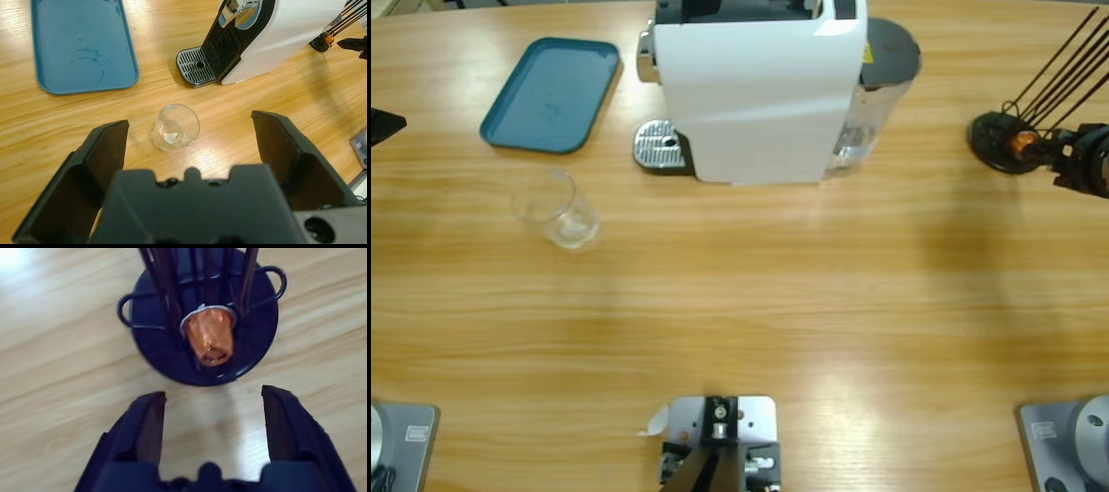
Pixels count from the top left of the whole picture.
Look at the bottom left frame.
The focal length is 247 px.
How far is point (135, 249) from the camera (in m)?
0.198
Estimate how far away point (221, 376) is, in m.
0.179
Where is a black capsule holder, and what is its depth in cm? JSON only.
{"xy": [153, 340], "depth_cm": 18.2}
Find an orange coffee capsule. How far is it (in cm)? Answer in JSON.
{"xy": [210, 338], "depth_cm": 14.8}
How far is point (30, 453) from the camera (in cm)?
18.1
